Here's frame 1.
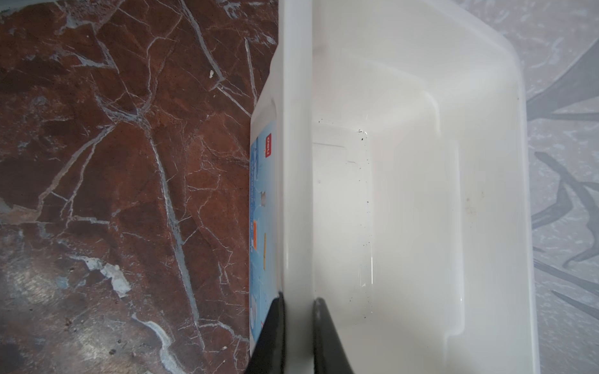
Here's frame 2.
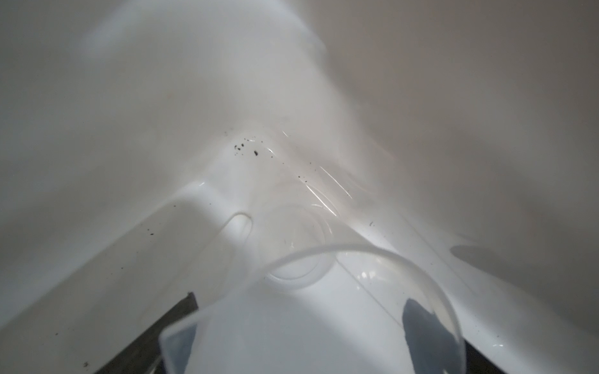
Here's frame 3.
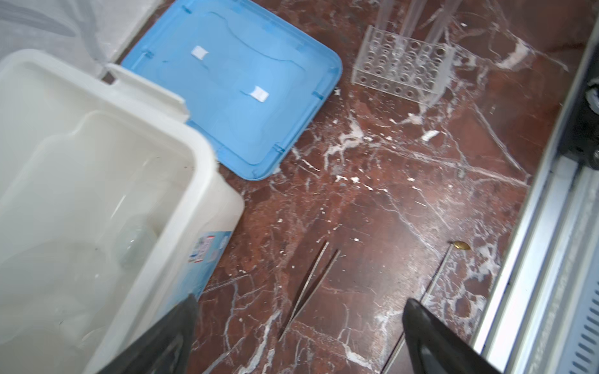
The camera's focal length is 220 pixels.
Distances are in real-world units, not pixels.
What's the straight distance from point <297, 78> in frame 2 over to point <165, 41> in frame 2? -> 78 millimeters
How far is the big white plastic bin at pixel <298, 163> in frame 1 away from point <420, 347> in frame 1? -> 282 millimeters
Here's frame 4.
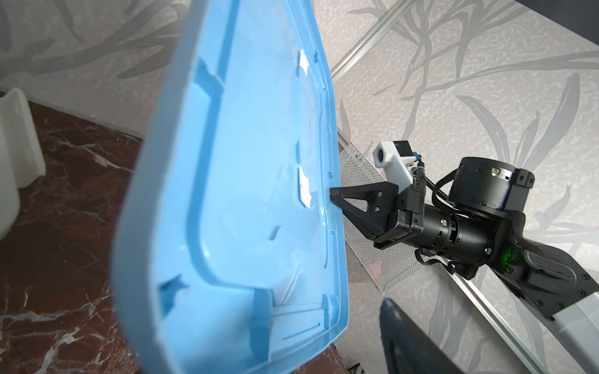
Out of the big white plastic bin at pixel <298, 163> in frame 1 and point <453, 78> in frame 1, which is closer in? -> the big white plastic bin at pixel <298, 163> in frame 1
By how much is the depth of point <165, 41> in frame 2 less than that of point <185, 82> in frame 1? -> 109 millimeters
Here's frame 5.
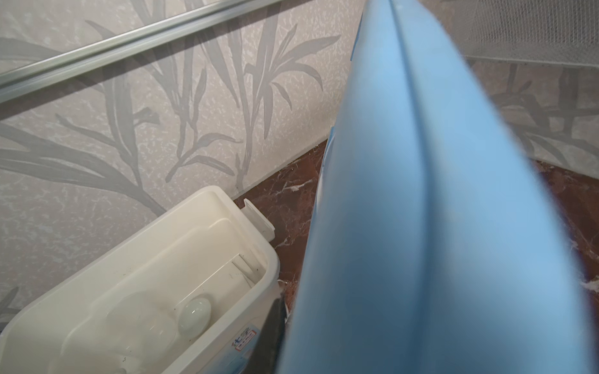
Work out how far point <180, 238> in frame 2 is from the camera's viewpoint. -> 138 millimeters
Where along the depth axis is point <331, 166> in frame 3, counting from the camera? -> 336 millimeters
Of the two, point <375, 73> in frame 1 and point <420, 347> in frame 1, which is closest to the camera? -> point <375, 73> in frame 1
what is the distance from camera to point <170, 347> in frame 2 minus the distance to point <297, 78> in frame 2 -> -59 millimeters
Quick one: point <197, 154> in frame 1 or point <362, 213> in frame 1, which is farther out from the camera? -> point <362, 213> in frame 1
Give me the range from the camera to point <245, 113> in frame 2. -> 135 millimeters
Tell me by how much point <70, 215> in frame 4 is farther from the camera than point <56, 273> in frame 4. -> 48 millimeters
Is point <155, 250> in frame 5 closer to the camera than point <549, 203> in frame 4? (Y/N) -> Y
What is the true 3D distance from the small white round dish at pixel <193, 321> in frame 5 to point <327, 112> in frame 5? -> 652 millimeters
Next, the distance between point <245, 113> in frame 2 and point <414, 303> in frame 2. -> 177 millimeters
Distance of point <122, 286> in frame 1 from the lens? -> 201 millimeters
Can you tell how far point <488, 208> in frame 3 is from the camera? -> 307 millimeters
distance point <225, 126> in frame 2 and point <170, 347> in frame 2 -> 105 millimeters
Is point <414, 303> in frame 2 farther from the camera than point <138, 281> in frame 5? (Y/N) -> N
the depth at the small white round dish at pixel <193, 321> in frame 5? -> 410 millimeters
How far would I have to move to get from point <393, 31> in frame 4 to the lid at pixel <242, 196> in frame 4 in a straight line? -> 893 millimeters
